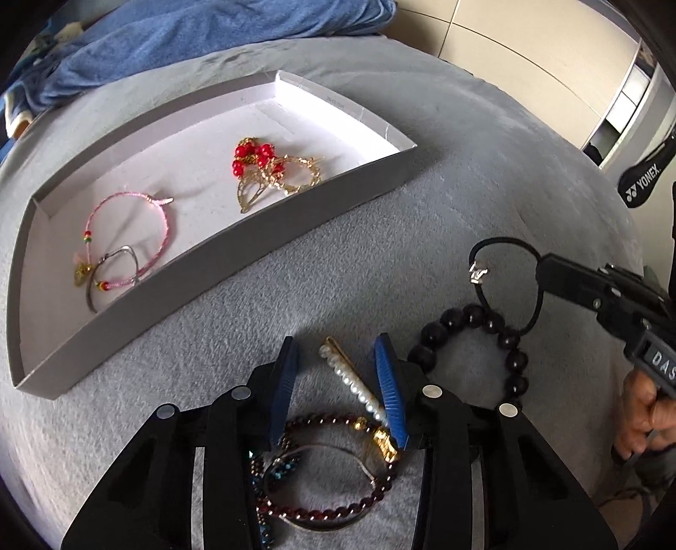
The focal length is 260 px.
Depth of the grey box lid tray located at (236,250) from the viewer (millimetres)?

113 millimetres

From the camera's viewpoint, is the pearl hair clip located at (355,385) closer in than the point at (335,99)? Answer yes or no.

yes

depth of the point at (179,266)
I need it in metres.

0.092 metres

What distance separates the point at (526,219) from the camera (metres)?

0.195 metres

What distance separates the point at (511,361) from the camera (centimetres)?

12.0 centimetres

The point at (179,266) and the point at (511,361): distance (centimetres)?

17.4 centimetres

